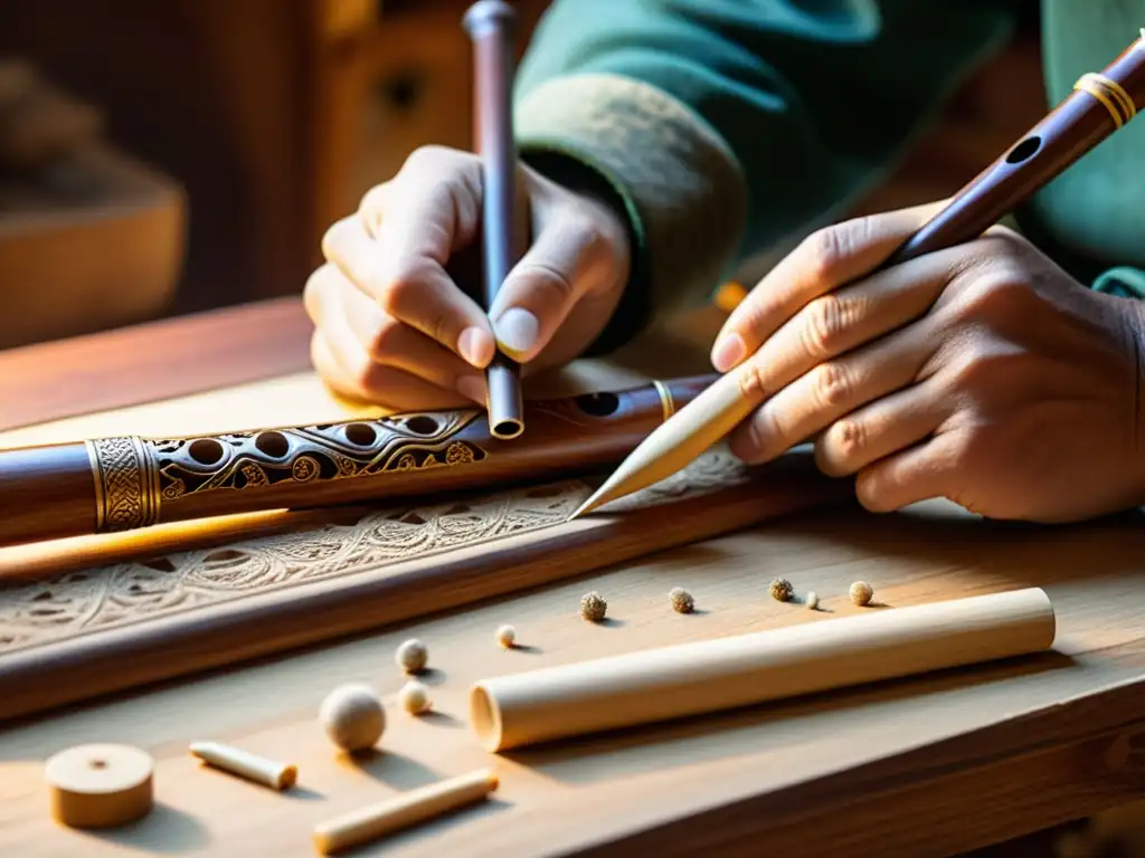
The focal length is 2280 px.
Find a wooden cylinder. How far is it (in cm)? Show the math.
Location: (758, 666)
Edge pixels: (474, 716), (1051, 616)
Size in the image = sqrt((1051 - 474)^2 + (716 - 616)^2) = 586 px
Physical size ≈ 15.3 cm
Distance from the camera = focal length * physical size / size in the image = 2280 * 15.3 / 586 = 59.5 cm
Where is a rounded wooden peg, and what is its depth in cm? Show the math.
Location: (100, 784)
Edge pixels: (48, 790), (151, 781)
Size in the image = sqrt((151 - 48)^2 + (790 - 781)^2) = 103 px
Physical size ≈ 2.5 cm
Distance from the camera = focal length * physical size / size in the image = 2280 * 2.5 / 103 = 55.3 cm
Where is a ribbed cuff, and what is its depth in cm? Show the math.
Location: (649, 175)
Edge pixels: (561, 79), (728, 267)
Size in the image = sqrt((728 - 561)^2 + (267 - 79)^2) = 251 px
Physical size ≈ 9.1 cm
Distance from the camera = focal length * physical size / size in the image = 2280 * 9.1 / 251 = 82.7 cm
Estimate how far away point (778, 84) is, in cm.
90.2
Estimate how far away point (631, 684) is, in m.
0.584
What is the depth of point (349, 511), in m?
0.683
